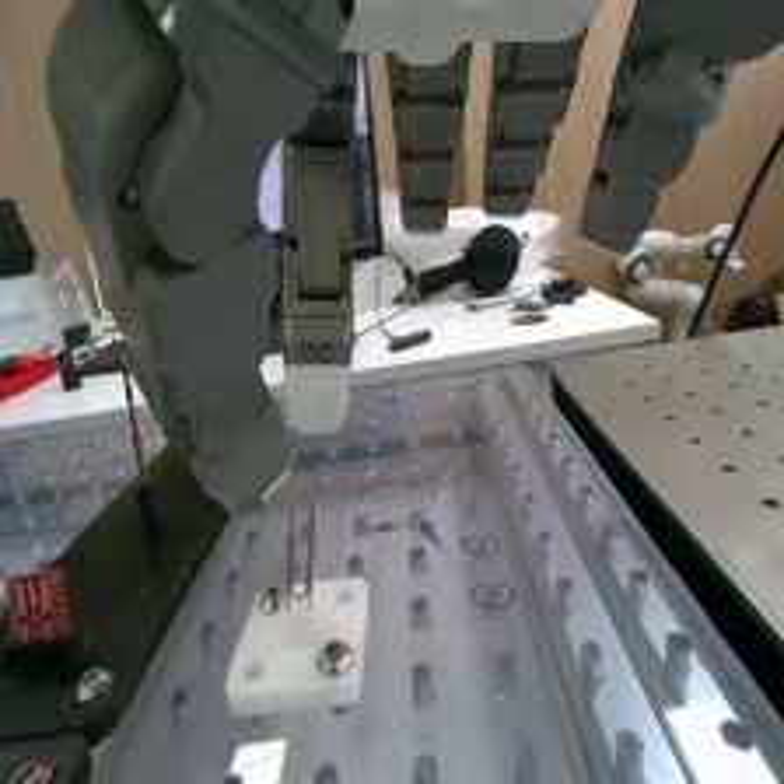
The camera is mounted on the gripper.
Find a white table. Give the pixel, then the depth in mm. (460, 337), 708 mm
open gripper how much for the white block? Around 40 mm across.
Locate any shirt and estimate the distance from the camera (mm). No shirt in view, so I can't say.
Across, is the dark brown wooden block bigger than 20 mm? I don't see a dark brown wooden block.
